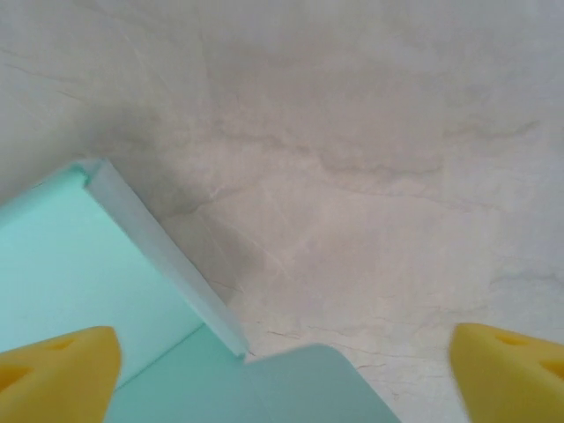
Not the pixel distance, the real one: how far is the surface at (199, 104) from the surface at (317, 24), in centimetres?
7.4
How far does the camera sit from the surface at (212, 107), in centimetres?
16.7
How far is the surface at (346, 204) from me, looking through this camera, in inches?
8.2
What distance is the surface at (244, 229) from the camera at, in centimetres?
18.8
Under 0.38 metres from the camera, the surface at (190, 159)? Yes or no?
yes
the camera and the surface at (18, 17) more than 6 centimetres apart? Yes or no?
yes
